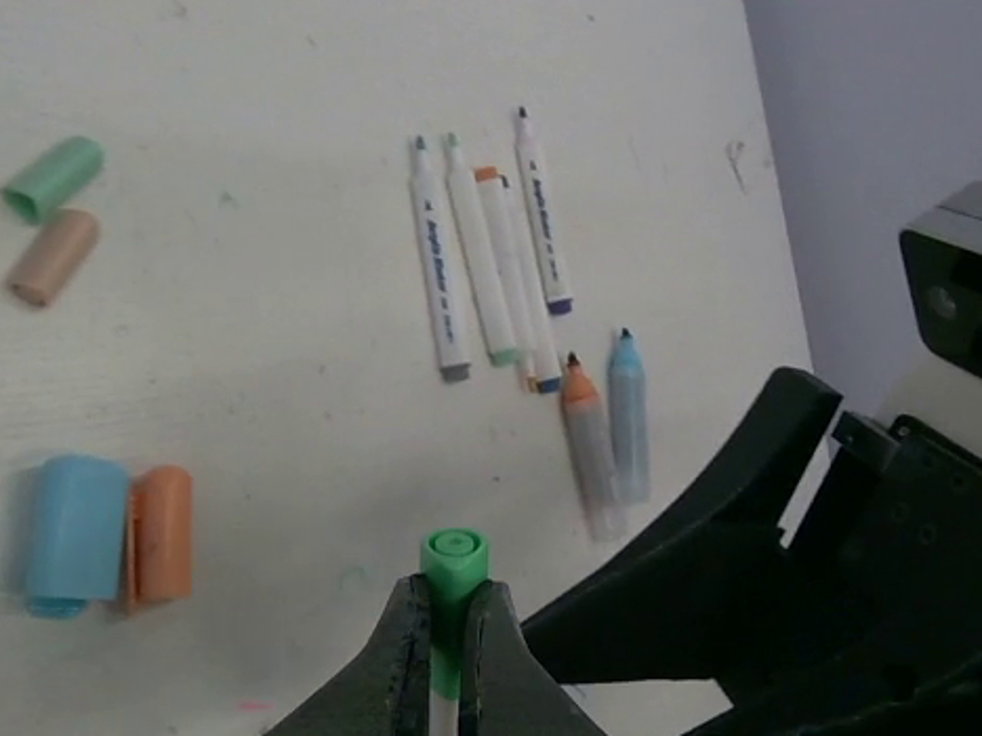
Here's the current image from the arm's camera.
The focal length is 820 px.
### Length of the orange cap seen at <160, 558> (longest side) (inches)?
around 1.5 inches

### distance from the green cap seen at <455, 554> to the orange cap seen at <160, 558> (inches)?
Around 5.4 inches.

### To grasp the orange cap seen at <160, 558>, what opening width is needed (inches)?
That'd be about 0.7 inches.

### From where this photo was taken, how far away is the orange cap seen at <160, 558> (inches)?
I'd estimate 9.4 inches.

